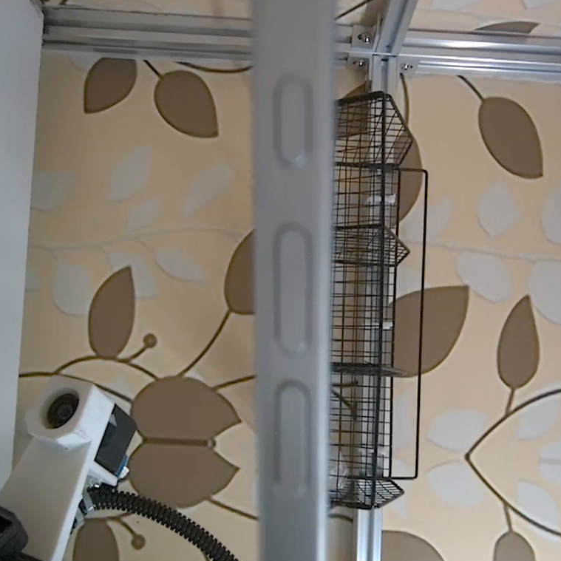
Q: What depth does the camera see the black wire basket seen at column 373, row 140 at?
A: 23.2 inches
